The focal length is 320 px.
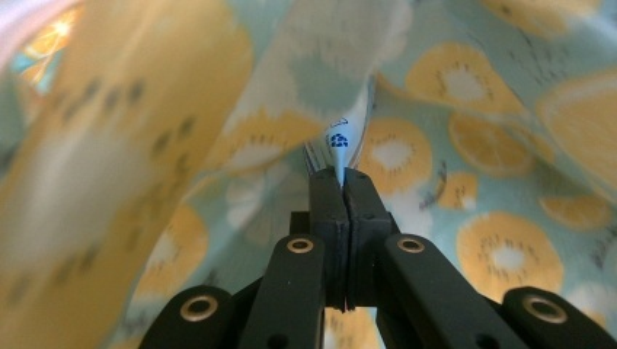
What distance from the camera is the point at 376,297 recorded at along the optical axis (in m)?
0.08

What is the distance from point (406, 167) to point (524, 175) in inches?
2.56

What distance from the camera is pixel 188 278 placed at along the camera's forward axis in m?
0.13

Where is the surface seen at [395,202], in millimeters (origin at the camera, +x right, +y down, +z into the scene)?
(42, 14, 155)

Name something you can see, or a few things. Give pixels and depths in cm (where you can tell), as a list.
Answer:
- bag (464, 87)
- small white label (338, 137): 12.4 cm

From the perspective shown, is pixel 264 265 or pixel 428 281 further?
pixel 264 265

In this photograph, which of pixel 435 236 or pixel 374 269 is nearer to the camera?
pixel 374 269

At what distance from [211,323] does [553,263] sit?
16.1cm

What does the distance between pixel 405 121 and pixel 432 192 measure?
0.04 meters

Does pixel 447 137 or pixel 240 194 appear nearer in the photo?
pixel 240 194

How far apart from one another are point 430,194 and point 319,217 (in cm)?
9.7

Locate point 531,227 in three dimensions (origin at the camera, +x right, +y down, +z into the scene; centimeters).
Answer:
(11.0, 2.6, 15.5)

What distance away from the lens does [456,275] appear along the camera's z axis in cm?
6.2

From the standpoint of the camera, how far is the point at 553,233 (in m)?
0.15

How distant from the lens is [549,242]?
0.498 ft

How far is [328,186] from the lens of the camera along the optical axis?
3.96 inches

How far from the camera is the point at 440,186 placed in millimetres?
162

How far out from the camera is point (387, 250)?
2.79 inches
